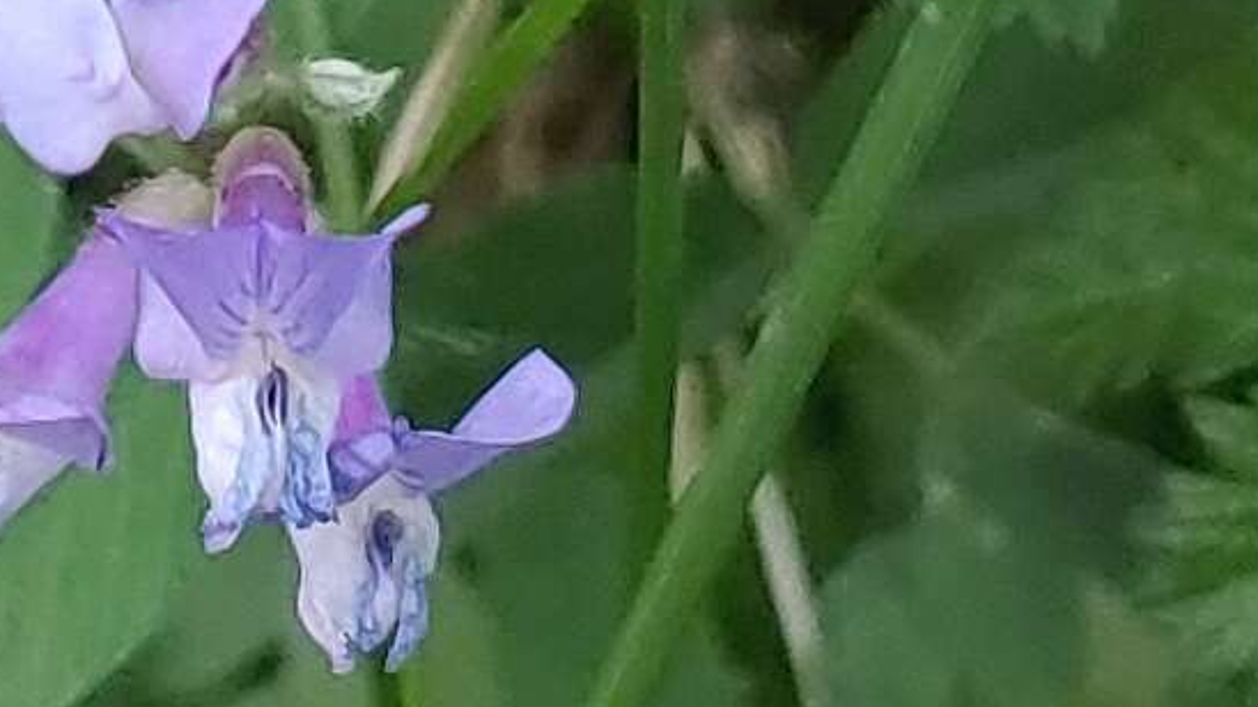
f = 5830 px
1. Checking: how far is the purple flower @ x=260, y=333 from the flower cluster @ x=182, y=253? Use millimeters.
~4 mm.
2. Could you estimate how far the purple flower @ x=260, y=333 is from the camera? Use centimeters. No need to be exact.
~21 cm.
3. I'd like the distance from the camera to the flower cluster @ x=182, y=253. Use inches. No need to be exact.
~8 in.
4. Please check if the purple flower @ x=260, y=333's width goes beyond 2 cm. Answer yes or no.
No.
